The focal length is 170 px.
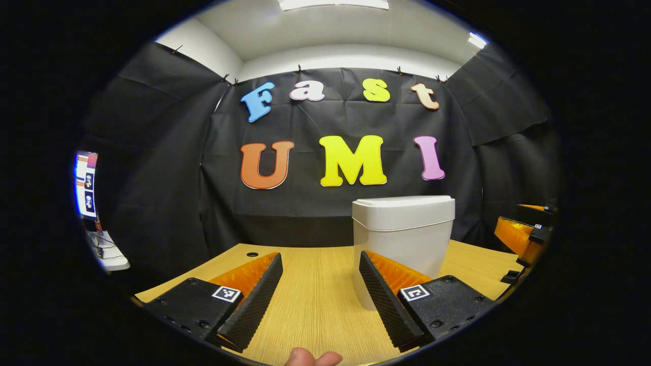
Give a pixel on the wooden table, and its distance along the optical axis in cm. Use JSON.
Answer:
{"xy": [315, 295], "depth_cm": 34.1}

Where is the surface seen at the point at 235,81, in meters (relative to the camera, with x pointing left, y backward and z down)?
(0.675, -0.847, -0.900)

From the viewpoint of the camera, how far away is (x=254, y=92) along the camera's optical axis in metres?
0.837

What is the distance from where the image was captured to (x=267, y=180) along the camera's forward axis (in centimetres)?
79.8

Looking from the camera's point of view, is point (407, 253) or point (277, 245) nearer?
point (407, 253)

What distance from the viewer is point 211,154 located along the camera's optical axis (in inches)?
29.73

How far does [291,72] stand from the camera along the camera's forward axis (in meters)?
0.858

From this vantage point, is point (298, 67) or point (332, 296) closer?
point (332, 296)

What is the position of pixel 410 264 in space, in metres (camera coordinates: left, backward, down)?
(-0.158, -0.233, 0.163)

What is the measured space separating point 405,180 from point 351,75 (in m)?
0.843

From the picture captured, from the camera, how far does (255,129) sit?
2.713 ft

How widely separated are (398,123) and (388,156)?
253 millimetres

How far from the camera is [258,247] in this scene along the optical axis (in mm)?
717

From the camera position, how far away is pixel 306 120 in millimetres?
824

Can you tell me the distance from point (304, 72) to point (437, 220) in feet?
3.909

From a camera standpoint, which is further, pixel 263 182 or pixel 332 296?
pixel 263 182

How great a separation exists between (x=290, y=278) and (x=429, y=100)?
1.322m

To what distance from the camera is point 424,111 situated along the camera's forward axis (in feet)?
2.591
